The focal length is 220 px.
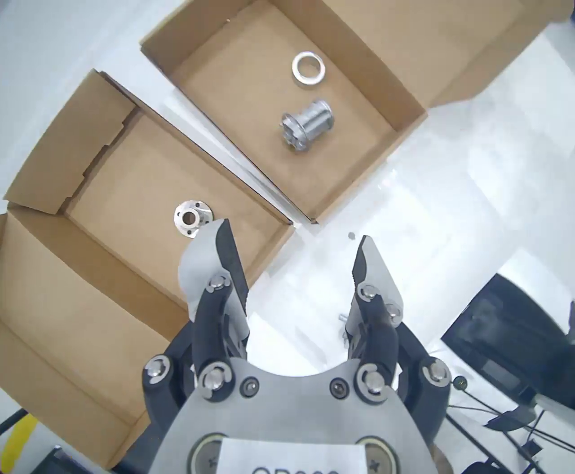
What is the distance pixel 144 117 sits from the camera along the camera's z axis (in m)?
0.305

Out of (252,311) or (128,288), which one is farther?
(252,311)

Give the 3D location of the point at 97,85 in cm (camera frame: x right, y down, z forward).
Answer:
(-23.8, -19.2, 25.0)

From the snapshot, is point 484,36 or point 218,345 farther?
point 484,36

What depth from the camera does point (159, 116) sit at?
26.8 cm

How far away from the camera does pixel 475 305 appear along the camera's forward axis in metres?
0.611

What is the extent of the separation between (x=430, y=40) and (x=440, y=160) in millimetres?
168

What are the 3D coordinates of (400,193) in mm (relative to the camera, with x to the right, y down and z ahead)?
(183, -71, 339)

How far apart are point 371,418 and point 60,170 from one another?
1.385 ft

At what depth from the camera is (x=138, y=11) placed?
0.299 m

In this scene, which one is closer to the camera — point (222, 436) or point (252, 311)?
point (222, 436)

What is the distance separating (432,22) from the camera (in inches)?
9.67

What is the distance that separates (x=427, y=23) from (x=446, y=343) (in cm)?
77.7

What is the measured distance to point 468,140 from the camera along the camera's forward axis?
339 millimetres

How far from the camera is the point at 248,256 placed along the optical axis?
1.082ft

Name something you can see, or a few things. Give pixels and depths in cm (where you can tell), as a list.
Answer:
- cylinder (307, 125): 27.8 cm
- ring (308, 68)
- round silver flanged hub (193, 219): 31.9 cm

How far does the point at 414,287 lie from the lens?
13.79 inches

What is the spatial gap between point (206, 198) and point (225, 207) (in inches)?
1.24
